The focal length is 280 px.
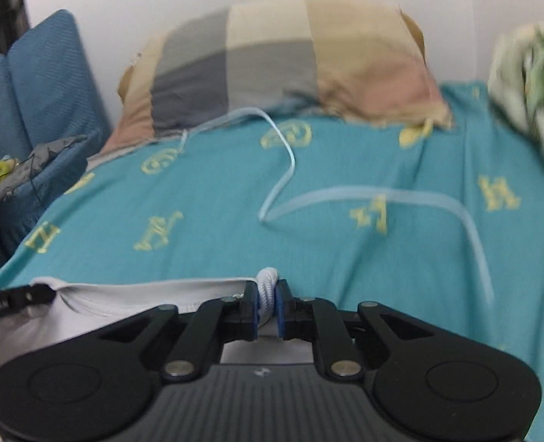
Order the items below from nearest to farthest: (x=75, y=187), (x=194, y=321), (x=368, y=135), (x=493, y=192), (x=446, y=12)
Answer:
1. (x=194, y=321)
2. (x=493, y=192)
3. (x=368, y=135)
4. (x=75, y=187)
5. (x=446, y=12)

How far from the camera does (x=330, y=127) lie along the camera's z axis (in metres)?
0.41

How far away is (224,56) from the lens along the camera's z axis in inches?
20.24

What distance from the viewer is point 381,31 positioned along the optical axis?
0.48 meters

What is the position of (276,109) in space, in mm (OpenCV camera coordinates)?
(8, -192, 467)

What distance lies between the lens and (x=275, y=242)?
22.9 cm

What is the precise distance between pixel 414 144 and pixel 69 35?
1.12 meters

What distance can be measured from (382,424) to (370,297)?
143mm

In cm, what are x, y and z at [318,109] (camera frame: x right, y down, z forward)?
(8.0, -19.0, 45.8)

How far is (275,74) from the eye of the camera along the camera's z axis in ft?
1.60

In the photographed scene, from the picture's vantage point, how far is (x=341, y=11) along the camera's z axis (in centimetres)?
50.4

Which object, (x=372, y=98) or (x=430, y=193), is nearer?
(x=430, y=193)

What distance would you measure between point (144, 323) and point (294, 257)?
14.6 cm

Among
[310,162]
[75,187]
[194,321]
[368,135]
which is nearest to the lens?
[194,321]

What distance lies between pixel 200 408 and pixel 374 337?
51 millimetres

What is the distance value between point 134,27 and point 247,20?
0.45 metres

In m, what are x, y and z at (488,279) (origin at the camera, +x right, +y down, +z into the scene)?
(0.159, 0.043, 0.162)

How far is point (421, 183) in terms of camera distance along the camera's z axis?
26.6 centimetres

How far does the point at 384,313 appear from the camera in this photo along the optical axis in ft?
0.27

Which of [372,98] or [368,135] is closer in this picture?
[368,135]

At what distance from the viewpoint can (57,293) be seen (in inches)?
6.70

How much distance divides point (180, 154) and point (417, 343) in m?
0.43

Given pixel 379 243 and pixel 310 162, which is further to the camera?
pixel 310 162
